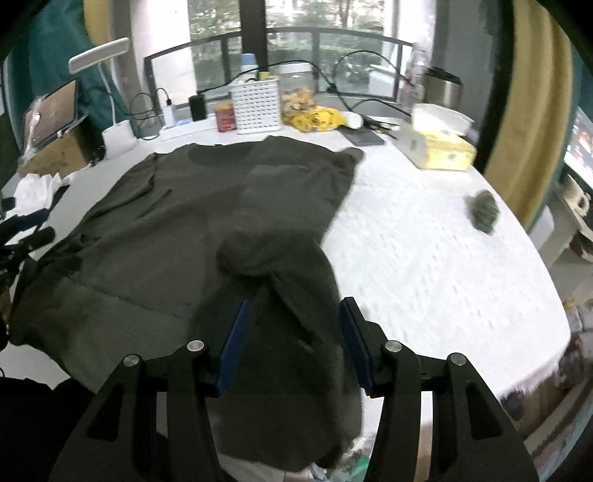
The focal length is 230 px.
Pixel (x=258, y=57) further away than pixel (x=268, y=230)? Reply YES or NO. YES
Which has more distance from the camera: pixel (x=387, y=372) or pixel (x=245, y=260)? pixel (x=245, y=260)
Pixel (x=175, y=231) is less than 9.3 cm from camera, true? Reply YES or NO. NO
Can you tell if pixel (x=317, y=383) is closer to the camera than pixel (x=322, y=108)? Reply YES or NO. YES
